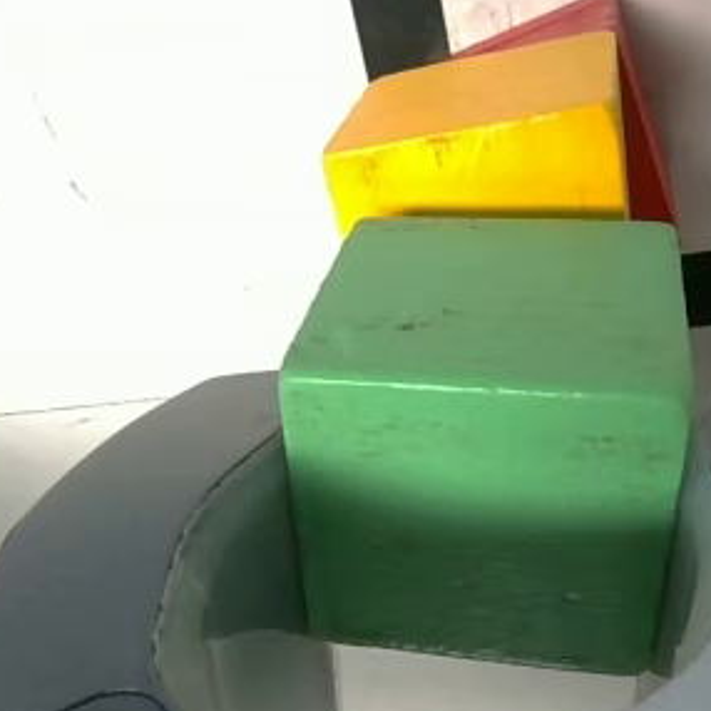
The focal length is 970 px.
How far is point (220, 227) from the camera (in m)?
0.234
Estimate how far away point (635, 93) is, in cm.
16.6
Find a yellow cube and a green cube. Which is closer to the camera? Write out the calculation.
Yellow cube: at (508, 133), depth ~ 12.8 cm
Green cube: at (486, 384), depth ~ 9.4 cm
Depths: 9.4 < 12.8
Closer to the camera: green cube
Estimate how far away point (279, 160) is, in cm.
22.0
